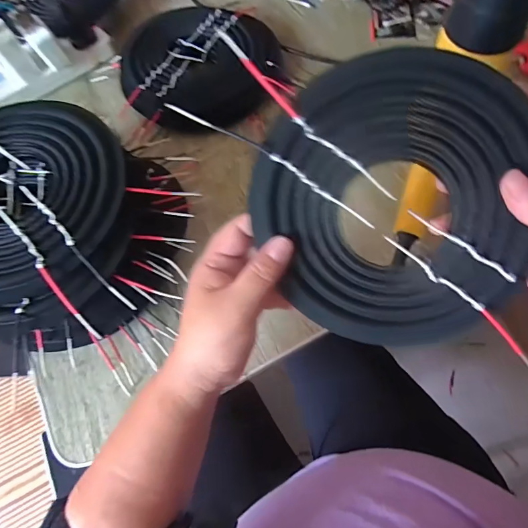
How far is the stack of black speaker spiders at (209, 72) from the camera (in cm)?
50.4
